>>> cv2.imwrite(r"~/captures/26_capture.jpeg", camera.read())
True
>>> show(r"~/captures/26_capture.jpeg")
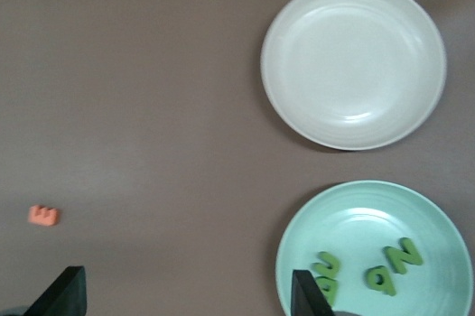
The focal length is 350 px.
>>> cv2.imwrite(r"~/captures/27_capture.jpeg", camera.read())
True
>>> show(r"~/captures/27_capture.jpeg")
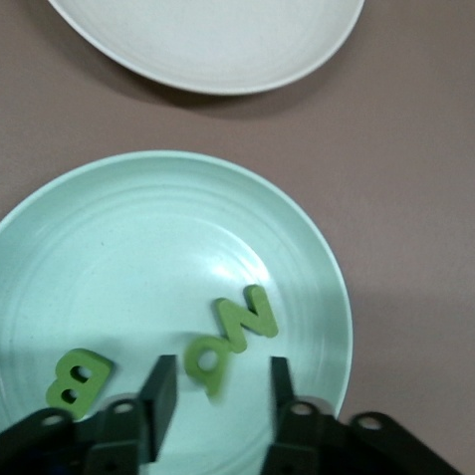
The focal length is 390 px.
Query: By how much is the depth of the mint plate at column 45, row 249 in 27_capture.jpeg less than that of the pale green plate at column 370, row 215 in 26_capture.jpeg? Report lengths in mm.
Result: 202 mm
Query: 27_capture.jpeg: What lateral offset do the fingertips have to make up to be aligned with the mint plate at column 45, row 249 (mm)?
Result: 89 mm to the left
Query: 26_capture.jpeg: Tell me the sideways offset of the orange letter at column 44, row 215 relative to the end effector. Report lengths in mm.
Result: 195 mm to the left
